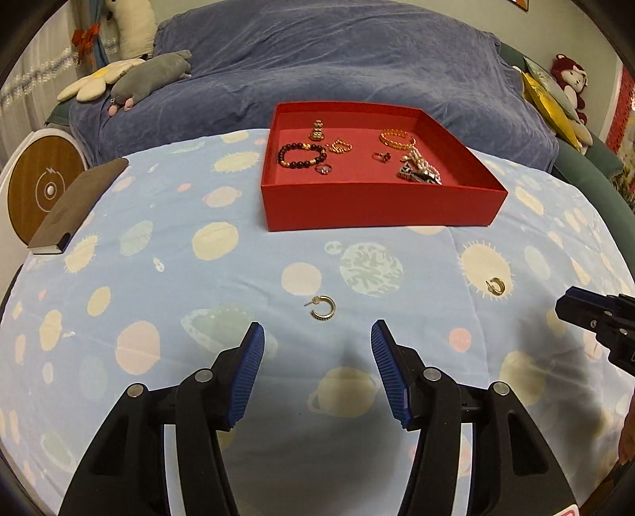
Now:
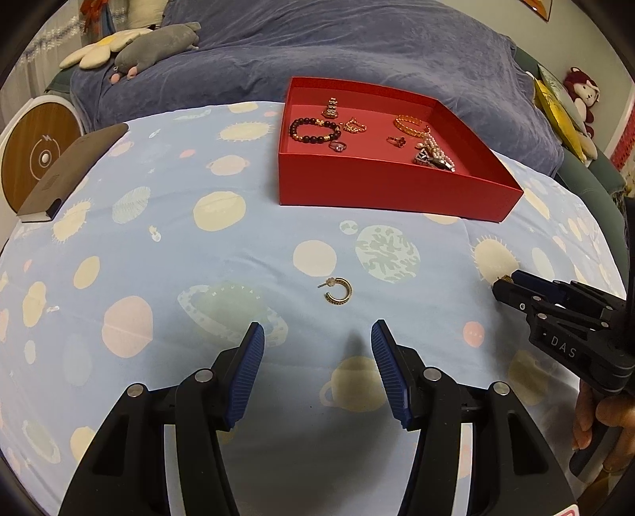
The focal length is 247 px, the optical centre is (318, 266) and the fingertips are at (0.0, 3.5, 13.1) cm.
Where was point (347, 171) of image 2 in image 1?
[330, 195]
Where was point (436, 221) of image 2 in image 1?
[421, 232]
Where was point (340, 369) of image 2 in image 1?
[326, 379]
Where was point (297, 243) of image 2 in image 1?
[284, 266]
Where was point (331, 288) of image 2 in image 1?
[316, 305]
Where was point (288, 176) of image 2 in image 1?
[275, 206]
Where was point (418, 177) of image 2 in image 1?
[400, 193]
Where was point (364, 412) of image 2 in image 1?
[352, 417]
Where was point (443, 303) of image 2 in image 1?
[428, 311]
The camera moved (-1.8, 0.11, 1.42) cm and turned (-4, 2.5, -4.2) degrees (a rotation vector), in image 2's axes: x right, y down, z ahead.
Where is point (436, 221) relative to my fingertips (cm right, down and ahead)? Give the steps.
In image 1: (421, 232)
Lens distortion: too large to triangulate
Depth by eye ≈ 20.4 cm
Right of the camera ≈ 10.7 cm
Down from the camera ≈ -4.1 cm
Offset = (right, down, depth) - fingertips = (10.7, -4.1, 20.4) - (0.0, 3.5, 13.1) = (10.7, -7.6, 7.3) cm
If I closed now, would that point be between the fingertips? no
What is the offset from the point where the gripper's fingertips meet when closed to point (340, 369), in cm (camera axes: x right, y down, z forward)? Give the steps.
In image 1: (326, 379)
Lens distortion: small
With the camera's turn undone = (326, 379) rotated by (4, -2.5, 4.2) degrees = (308, 359)
Disparity in x = 308 - 340 = -32 px
Pixels from centre = 308 - 318 = -10 px
Depth = (focal length * move right - pixels from centre * move ahead) / disparity = (247 * (-1.8) - (-10) * 1.42) / (-32) = (-444.6 - (-14.2)) / (-32) = -430.4 / (-32) = 13.4 cm
Right of the camera ≈ 1.3 cm
Down from the camera ≈ 6.0 cm
Offset = (right, down, depth) - fingertips = (1.3, 6.0, 13.4) - (0.0, 3.5, 13.1) = (1.3, 2.5, 0.3) cm
If I closed now, would that point be between the fingertips? no
